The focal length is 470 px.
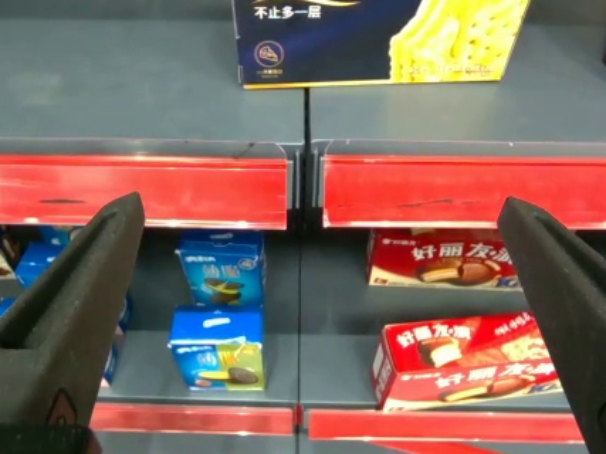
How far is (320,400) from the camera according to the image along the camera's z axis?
57.5 cm

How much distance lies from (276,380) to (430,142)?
429 mm

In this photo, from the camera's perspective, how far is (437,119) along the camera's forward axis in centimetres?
26.4

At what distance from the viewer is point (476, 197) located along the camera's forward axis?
0.844ft

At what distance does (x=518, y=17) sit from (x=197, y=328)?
398 millimetres

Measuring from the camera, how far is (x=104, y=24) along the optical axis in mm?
333

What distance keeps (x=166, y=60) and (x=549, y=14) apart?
28.1 centimetres

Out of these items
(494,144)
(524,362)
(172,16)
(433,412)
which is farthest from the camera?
(433,412)

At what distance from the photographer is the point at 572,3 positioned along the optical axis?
1.164 ft

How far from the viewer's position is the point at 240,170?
0.817ft

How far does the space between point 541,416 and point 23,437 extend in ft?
2.103

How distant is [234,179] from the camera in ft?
0.825

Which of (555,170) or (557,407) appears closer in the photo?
(555,170)

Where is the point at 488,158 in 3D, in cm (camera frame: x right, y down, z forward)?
(9.9, -3.7, 24.9)

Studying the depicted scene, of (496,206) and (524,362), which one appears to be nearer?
(496,206)

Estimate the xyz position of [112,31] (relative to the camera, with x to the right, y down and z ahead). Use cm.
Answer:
(-13.7, -14.1, 32.7)

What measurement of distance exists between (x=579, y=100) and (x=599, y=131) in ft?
0.099

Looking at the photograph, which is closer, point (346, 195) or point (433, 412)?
point (346, 195)

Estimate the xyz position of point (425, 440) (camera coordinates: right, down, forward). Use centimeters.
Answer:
(15.5, 27.3, 59.4)

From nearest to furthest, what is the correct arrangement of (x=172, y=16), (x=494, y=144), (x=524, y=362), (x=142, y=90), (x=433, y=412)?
(x=494, y=144) → (x=142, y=90) → (x=172, y=16) → (x=524, y=362) → (x=433, y=412)

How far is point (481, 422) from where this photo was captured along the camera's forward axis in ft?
1.895

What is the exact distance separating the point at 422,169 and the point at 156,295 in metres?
0.507

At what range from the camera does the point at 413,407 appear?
0.562 meters
